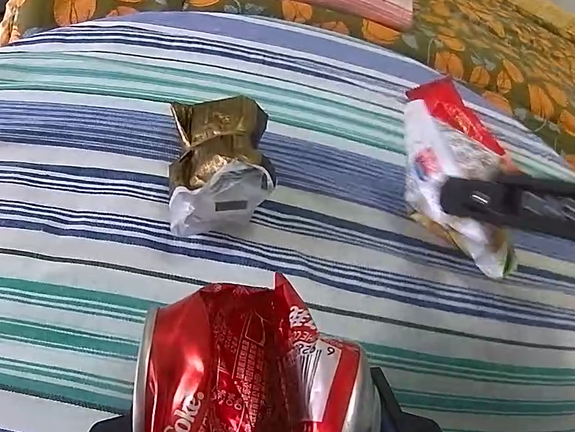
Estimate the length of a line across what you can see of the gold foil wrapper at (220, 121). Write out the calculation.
True span ≈ 4.7 cm
Edge pixels: (176, 123), (266, 120)
Span in pixels = √((266 - 176)² + (123 - 120)²) = 90 px
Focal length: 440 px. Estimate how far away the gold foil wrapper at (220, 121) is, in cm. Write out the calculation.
Depth = focal length × true span / span in pixels = 440 × 4.7 / 90 = 23.0 cm
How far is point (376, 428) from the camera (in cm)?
9.0
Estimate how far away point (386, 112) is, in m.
0.314
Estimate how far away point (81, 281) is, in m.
0.170
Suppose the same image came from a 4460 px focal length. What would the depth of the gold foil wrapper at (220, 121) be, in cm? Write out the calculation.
Depth = focal length × true span / span in pixels = 4460 × 4.7 / 90 = 232.9 cm
